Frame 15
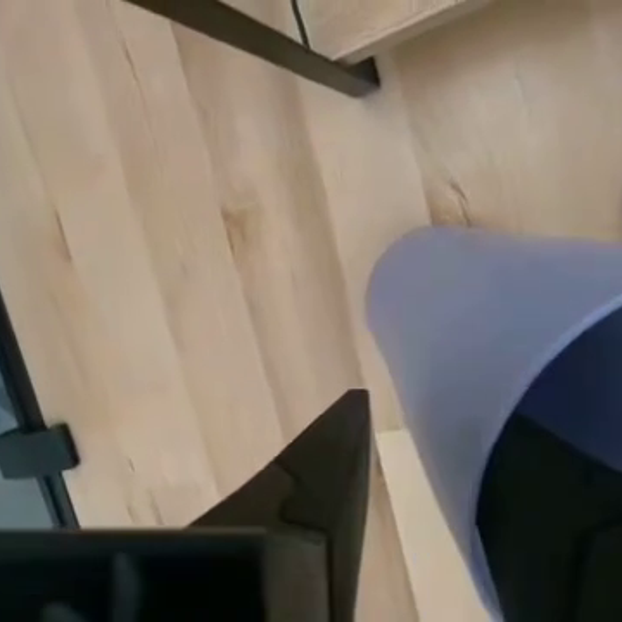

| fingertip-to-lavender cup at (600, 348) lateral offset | right by 5cm |
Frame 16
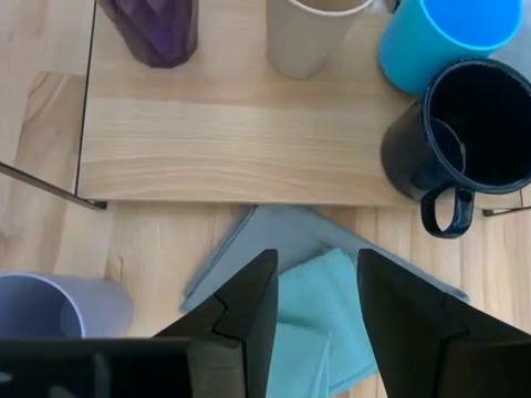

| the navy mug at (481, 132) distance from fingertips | 27cm |
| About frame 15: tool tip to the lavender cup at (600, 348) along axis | 4cm |
